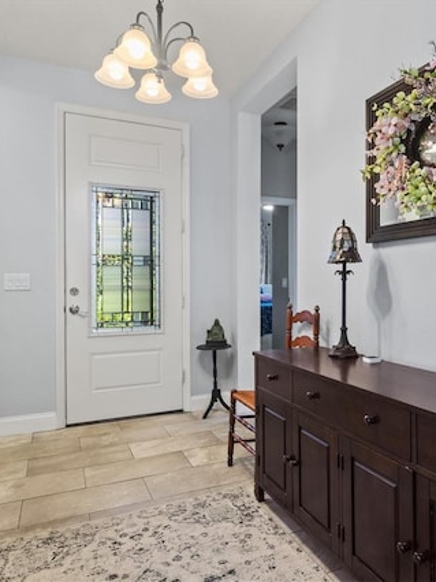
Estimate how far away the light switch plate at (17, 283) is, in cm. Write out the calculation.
Opposite edges: (3, 281), (31, 281)
Physical span ~ 20.8 cm
Span in the image = 31 - 3 = 28 px
Focal length ~ 460 px
Depth = focal length * physical span / span in the image = 460 * 20.8 / 28 = 341.7 cm
